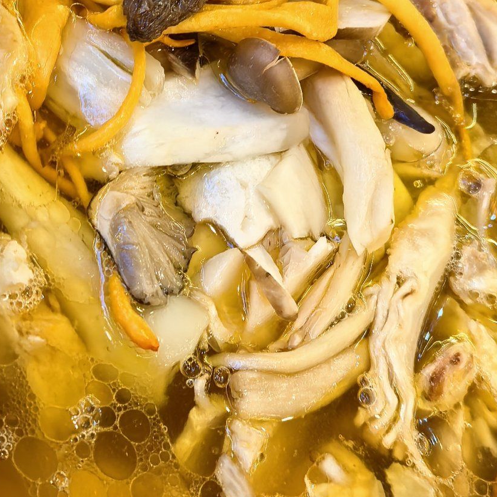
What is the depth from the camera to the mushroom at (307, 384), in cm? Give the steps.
Edge pixels: (231, 399), (369, 363)
Real size across the line of sight ~ 2.7 cm
Size in the image = sqrt((369 - 231)**2 + (399 - 363)**2) = 143 px
Focal length ~ 1280 px
Depth = focal length * real size / size in the image = 1280 * 2.7 / 143 = 24.2 cm
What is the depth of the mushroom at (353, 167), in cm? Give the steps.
Edge pixels: (320, 70), (384, 246)
Real size across the line of sight ~ 4.2 cm
Size in the image = sqrt((384 - 320)**2 + (246 - 70)**2) = 187 px
Depth = focal length * real size / size in the image = 1280 * 4.2 / 187 = 28.7 cm
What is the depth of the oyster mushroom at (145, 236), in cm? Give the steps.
Edge pixels: (116, 177), (177, 294)
Real size across the line of sight ~ 2.4 cm
Size in the image = sqrt((177 - 116)**2 + (294 - 177)**2) = 132 px
Depth = focal length * real size / size in the image = 1280 * 2.4 / 132 = 23.3 cm
